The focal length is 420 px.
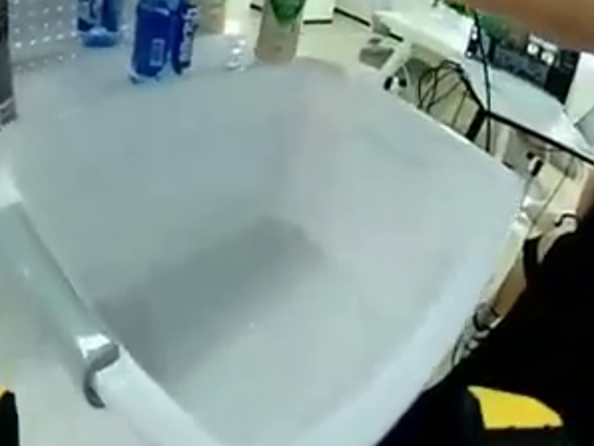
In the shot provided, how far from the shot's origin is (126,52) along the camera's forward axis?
1.772ft

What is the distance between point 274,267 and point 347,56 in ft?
12.131

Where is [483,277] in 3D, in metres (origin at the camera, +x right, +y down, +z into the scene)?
(0.127, 0.038, 0.263)

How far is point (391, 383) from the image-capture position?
18.7cm

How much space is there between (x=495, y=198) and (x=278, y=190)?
281 mm

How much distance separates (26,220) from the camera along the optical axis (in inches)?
7.50

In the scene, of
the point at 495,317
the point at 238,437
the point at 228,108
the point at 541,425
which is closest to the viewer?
the point at 541,425

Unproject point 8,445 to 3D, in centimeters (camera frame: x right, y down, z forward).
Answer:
(-6.9, 5.8, 7.6)

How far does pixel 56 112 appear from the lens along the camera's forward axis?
11.04 inches

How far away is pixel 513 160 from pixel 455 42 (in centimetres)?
87.4

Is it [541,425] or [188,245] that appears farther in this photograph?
[188,245]

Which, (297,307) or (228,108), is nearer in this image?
(228,108)

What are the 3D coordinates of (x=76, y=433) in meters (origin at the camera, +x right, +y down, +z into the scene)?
(-0.193, 0.198, 0.311)

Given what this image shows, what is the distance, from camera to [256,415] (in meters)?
0.386

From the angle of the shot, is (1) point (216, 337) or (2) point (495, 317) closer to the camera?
(1) point (216, 337)

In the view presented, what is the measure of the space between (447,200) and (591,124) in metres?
2.616

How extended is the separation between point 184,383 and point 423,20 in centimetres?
259.1

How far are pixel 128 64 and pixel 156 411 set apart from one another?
501mm

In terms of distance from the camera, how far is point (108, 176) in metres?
0.343

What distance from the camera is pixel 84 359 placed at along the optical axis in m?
0.151

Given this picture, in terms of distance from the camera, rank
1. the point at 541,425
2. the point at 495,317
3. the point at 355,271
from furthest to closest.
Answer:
the point at 495,317
the point at 355,271
the point at 541,425

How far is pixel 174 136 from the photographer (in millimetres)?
389

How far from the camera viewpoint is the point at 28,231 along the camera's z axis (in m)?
0.185
